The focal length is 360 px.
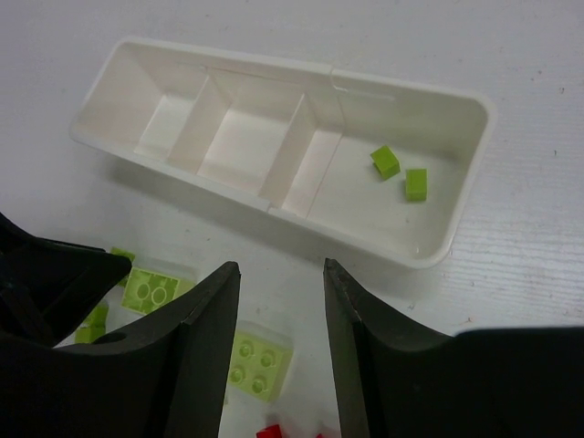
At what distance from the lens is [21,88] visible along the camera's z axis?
1.444 feet

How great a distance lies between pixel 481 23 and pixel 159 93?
27.9 cm

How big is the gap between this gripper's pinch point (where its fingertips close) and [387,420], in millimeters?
95

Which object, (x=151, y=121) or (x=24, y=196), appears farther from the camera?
(x=24, y=196)

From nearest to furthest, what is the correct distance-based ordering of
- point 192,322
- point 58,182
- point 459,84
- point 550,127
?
point 192,322 < point 550,127 < point 459,84 < point 58,182

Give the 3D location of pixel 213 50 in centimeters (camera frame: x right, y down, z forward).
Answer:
(-5.8, -12.3, 25.8)

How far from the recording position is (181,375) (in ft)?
0.234

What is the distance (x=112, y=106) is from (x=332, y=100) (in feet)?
0.638

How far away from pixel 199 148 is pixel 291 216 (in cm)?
13.2

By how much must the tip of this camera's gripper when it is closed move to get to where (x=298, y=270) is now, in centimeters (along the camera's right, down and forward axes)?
(0.9, 1.6, 10.8)

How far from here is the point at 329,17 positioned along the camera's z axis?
310mm

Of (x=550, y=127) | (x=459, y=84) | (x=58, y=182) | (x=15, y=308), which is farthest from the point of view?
(x=58, y=182)

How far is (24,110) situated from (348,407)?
0.511 metres

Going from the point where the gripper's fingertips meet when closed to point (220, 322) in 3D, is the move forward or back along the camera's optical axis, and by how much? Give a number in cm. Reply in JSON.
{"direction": "back", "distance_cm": 4.3}

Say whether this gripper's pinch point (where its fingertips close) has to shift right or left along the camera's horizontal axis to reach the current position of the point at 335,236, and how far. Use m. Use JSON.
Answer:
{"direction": "right", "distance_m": 0.027}

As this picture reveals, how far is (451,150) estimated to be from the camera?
9.28 inches

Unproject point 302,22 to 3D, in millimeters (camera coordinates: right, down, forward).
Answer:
(8, -177, 319)

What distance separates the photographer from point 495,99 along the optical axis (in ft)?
0.797

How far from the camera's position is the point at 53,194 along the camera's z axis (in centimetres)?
36.7

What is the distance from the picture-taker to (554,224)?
212mm

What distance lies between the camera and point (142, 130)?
1.111ft

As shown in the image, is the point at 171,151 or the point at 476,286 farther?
the point at 171,151

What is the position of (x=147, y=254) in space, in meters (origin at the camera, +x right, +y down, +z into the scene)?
(-0.124, 0.028, 0.306)

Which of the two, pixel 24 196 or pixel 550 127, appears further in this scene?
pixel 24 196

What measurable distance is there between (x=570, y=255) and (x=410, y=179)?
0.100 meters

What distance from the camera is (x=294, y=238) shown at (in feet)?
0.867

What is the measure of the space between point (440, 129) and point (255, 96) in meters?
0.140
